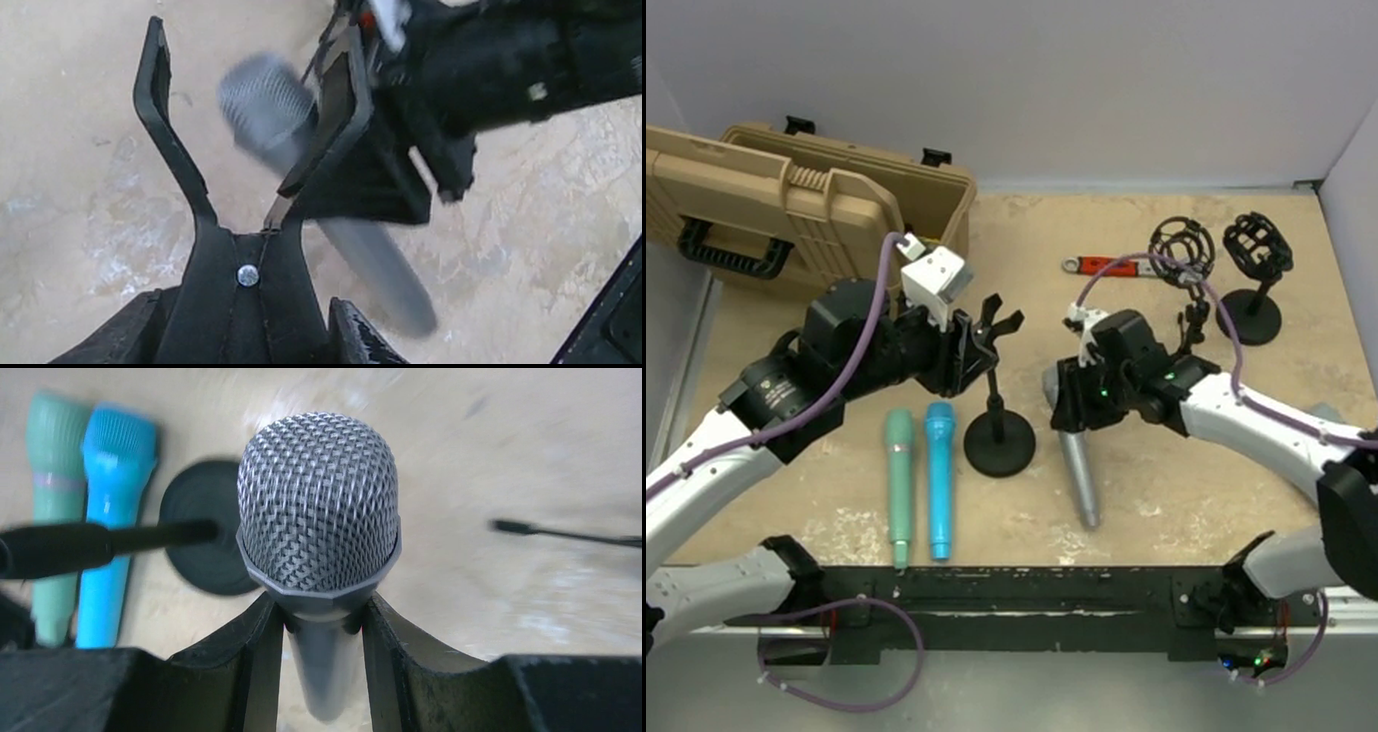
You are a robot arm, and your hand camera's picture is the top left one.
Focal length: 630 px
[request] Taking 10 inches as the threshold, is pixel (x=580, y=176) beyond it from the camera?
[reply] yes
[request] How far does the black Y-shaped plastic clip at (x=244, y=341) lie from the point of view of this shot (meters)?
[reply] 0.120 meters
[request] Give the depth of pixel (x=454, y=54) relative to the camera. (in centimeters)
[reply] 26.0 centimeters
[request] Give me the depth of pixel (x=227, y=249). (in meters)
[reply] 0.130 meters
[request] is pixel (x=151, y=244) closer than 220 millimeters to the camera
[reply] no
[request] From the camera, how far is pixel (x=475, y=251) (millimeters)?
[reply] 488 millimeters
